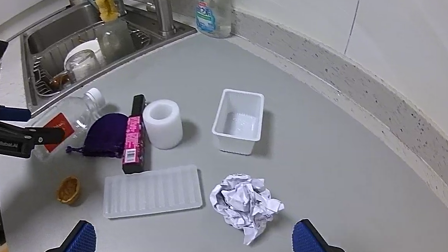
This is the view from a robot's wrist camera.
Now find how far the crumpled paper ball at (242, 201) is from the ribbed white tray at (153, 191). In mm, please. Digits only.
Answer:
101
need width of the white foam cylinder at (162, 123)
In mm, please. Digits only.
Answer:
42
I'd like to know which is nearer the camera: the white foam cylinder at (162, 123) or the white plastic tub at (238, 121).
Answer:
white foam cylinder
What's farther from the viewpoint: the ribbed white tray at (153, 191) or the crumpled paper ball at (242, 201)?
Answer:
ribbed white tray
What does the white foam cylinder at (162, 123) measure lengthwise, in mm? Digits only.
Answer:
61
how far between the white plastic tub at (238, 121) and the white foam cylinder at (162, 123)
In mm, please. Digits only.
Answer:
107
